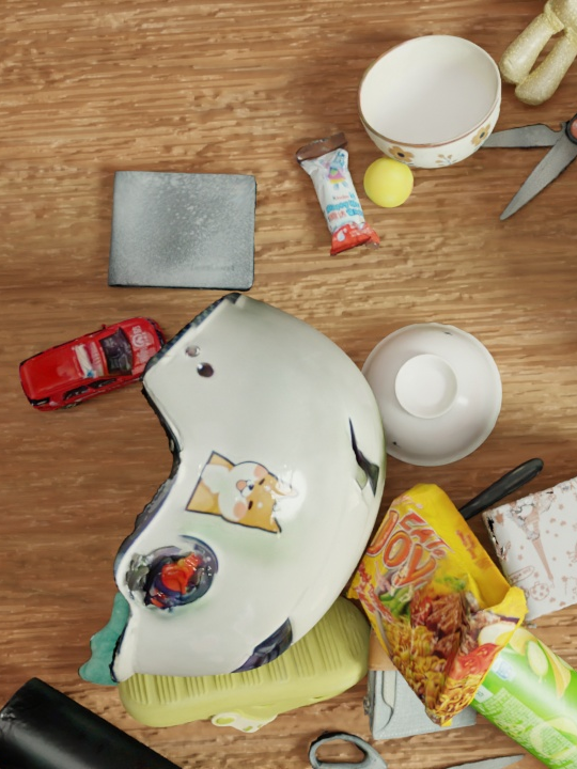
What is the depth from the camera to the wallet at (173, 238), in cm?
81.2
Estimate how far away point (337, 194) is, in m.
0.79
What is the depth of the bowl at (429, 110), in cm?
78.5
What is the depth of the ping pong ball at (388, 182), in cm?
79.8
